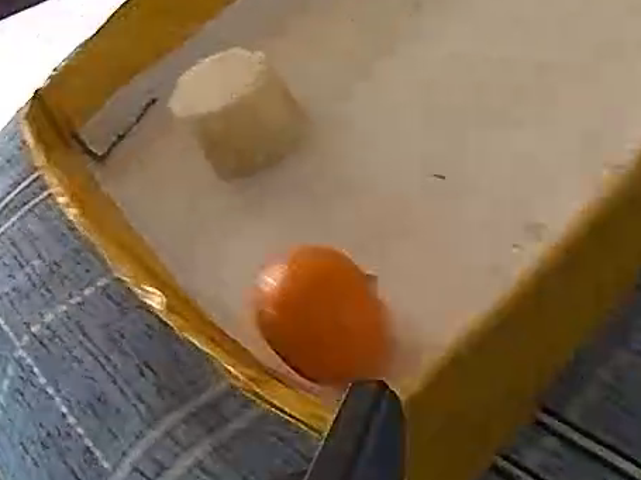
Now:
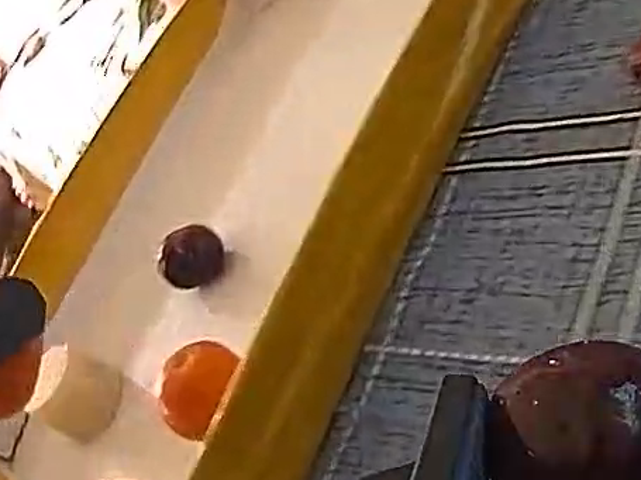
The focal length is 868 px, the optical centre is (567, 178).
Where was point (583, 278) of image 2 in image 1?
out of view
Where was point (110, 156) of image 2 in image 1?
out of view
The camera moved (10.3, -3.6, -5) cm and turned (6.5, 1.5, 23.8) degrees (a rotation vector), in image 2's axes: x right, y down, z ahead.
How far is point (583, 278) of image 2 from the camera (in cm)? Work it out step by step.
Match in image 1: out of view, so can't triangulate
Estimated depth ~ 24.9 cm
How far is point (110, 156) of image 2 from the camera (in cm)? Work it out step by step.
Match in image 1: out of view, so can't triangulate
Estimated depth ~ 41.9 cm
